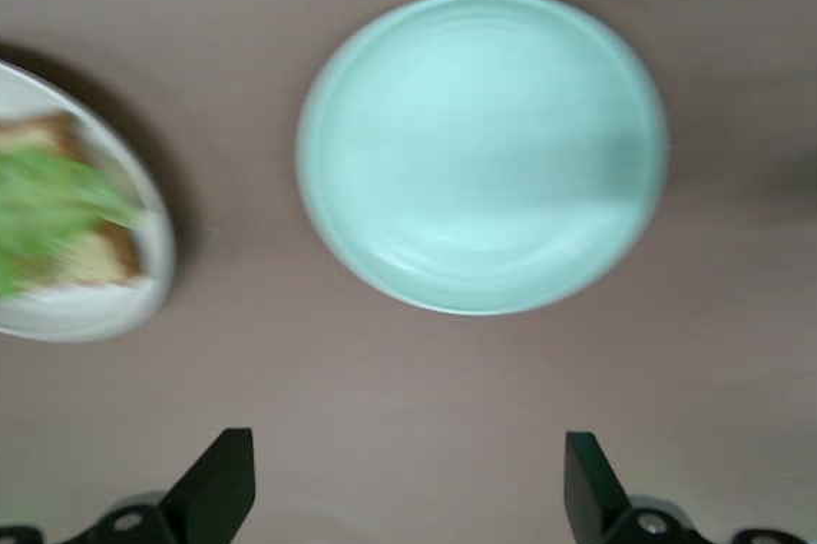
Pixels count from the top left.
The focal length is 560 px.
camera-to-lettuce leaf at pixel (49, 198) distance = 32.8 cm
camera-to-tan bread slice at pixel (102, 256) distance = 35.1 cm
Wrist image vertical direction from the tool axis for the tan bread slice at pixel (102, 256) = up
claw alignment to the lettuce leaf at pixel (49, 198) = left by 22.8 cm / up by 6.8 cm
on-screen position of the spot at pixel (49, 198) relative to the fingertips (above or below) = above
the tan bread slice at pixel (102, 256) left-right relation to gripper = left
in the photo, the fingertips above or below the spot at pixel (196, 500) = above
